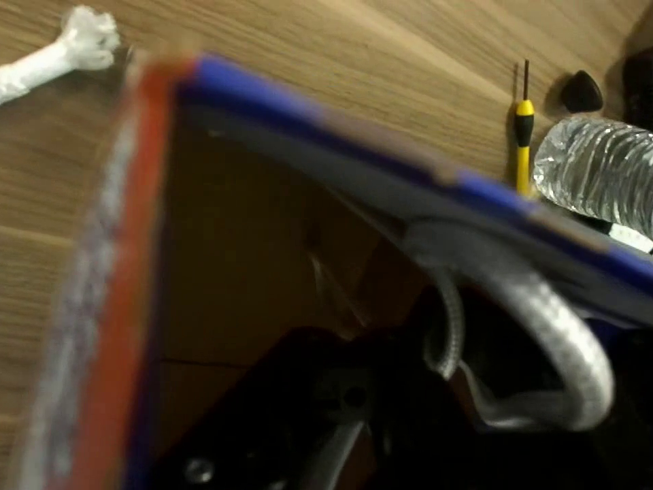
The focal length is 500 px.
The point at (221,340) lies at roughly 30.8 centimeters from the camera.
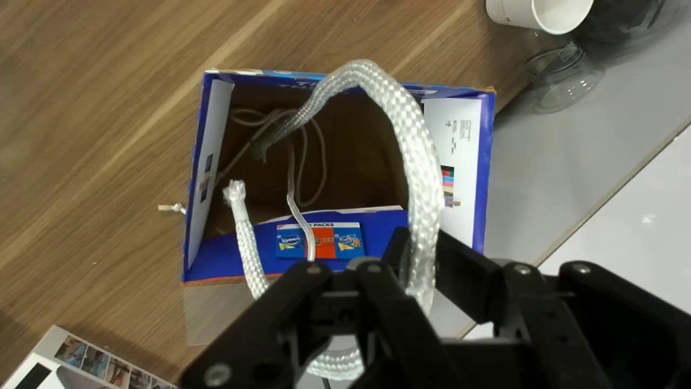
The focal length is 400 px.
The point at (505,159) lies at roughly 56.2 centimeters from the camera.
